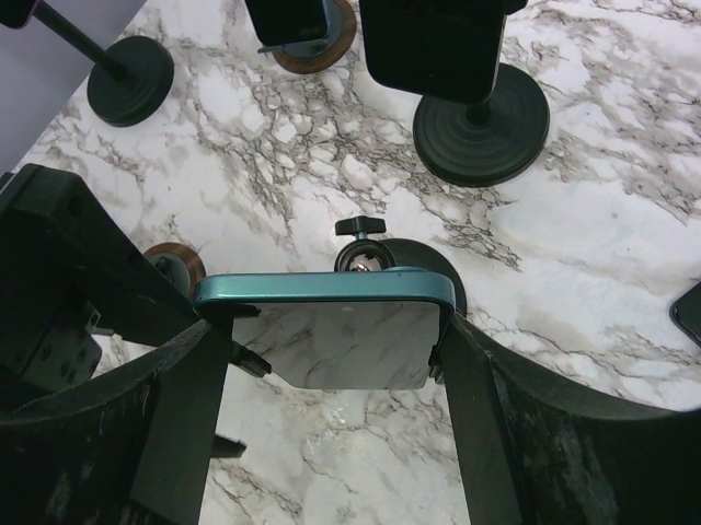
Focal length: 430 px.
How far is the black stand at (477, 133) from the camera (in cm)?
34.0
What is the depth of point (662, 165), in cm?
32.5
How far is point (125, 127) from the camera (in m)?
0.49
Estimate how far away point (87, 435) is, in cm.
6.8
